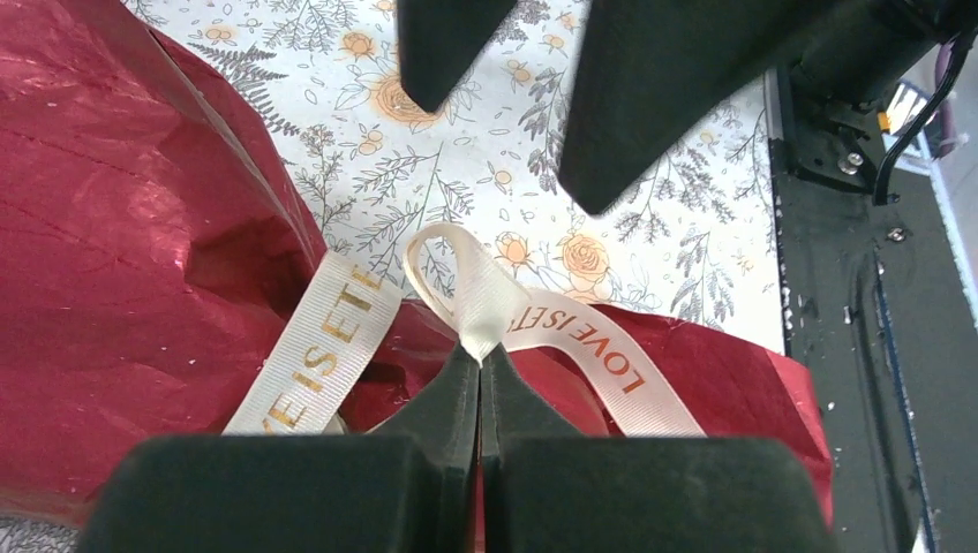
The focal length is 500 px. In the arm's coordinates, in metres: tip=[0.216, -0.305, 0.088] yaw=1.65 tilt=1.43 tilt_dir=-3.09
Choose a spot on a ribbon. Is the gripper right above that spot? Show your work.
Ribbon: pixel (484, 305)
Going straight down, the gripper lands at: (484, 344)
Error right in the picture ≈ -0.004 m
Error up in the picture ≈ -0.003 m
Picture right, in the arm's axes = (cos(yaw), sin(yaw)) = (cos(1.65), sin(1.65)) = (-0.079, 0.997)
Picture up, in the arm's axes = (-sin(yaw), cos(yaw)) = (-0.997, -0.079)
Move = error right × picture right + error up × picture up = -0.004 × (-0.079, 0.997) + (-0.003) × (-0.997, -0.079) = (0.003, -0.004) m
Goal = tip + move = (0.216, -0.305) + (0.003, -0.004) = (0.219, -0.309) m
Length of the move = √(0.003² + (-0.004)²) = 0.005 m
Lined up (within 0.02 m)? 0.005 < 0.02, so yes
